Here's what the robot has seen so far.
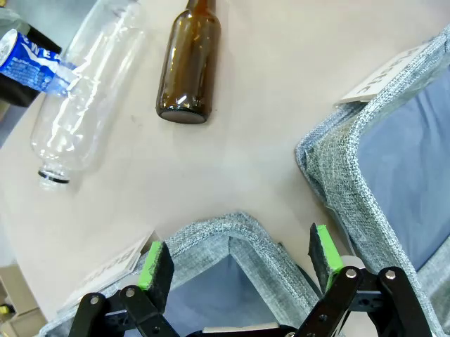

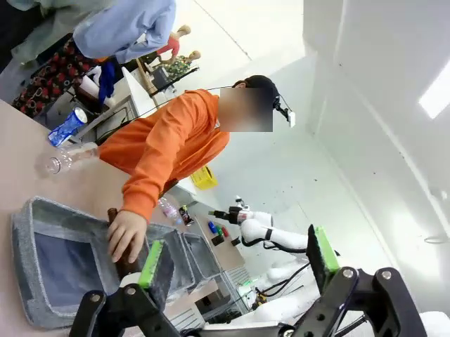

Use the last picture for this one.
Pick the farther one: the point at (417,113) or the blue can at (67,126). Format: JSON {"result": "point at (417,113)"}
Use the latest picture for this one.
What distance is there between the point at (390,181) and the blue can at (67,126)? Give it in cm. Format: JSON {"result_cm": 282.8}
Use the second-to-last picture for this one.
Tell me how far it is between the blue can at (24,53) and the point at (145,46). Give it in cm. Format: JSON {"result_cm": 15.5}
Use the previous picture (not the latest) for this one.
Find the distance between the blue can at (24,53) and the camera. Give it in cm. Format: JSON {"result_cm": 20.0}
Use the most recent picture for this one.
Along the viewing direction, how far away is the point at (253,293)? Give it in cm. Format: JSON {"result_cm": 207.4}
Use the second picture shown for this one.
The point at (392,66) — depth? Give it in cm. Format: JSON {"result_cm": 146.9}
